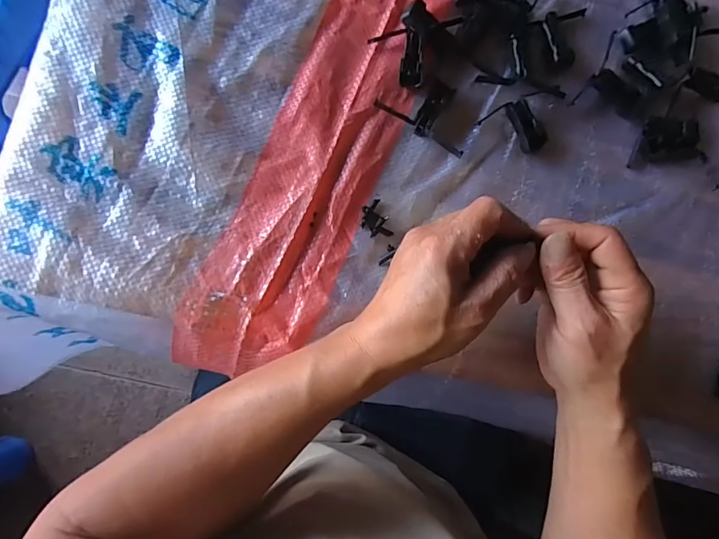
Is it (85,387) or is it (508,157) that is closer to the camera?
(508,157)

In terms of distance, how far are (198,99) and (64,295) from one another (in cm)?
17.9

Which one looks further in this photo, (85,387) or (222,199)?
(85,387)

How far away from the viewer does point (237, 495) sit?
0.831ft

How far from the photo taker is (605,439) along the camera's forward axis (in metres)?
0.256

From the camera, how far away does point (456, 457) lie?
0.478m

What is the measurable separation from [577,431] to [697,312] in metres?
0.190

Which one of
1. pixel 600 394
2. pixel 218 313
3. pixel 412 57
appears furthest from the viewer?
pixel 412 57

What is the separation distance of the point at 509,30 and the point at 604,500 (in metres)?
0.380

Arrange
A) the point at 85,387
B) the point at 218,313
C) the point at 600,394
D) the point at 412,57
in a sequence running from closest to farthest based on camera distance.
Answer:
the point at 600,394, the point at 218,313, the point at 412,57, the point at 85,387

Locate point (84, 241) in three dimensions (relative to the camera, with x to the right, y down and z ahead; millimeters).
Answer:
(-200, -20, 317)

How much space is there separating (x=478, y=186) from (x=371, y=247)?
0.109 metres

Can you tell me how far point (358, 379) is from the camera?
0.245m

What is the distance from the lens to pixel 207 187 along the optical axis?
335 millimetres

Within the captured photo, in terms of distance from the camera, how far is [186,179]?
335 millimetres

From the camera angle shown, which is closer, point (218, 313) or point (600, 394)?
point (600, 394)

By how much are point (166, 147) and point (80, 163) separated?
0.063 meters

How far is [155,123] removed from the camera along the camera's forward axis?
1.116 feet

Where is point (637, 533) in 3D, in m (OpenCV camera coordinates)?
(0.184, 0.174, 0.257)

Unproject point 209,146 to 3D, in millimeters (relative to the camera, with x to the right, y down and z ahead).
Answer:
(-116, -95, 337)

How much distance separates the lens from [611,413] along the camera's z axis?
0.817 ft

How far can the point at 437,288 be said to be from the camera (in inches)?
8.96

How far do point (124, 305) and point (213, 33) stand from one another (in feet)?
0.749
